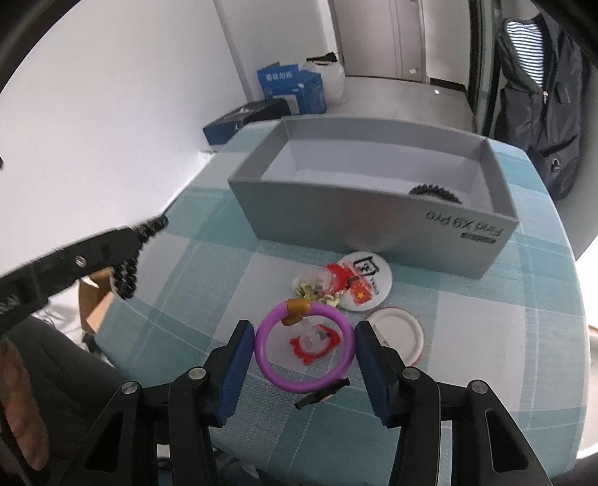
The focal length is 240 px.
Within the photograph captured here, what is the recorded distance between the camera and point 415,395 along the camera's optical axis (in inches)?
2.28

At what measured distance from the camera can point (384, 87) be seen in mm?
1632

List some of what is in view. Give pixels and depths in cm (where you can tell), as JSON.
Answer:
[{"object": "grey box", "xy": [376, 226], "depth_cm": 14.0}, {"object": "checked tablecloth", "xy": [204, 273], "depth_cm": 19.1}, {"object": "purple ring", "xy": [305, 354]}]

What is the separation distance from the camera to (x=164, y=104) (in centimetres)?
76.9

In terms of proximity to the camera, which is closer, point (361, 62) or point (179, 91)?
point (179, 91)

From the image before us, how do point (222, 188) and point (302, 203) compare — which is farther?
point (222, 188)

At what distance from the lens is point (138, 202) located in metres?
0.81

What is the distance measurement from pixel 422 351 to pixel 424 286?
0.149 ft

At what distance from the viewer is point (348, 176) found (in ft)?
0.74

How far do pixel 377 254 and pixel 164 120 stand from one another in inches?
40.71

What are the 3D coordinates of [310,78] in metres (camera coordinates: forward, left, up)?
(1.127, -0.059, 0.925)

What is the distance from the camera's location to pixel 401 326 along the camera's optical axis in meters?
0.13

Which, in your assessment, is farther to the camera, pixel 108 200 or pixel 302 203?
pixel 108 200

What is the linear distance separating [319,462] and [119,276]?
15.5 centimetres

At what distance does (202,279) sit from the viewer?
7.39 inches

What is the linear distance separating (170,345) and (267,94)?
1.45 meters

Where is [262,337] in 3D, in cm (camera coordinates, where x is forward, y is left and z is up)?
(11.2, 1.8, -4.6)

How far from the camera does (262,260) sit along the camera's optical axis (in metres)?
0.19
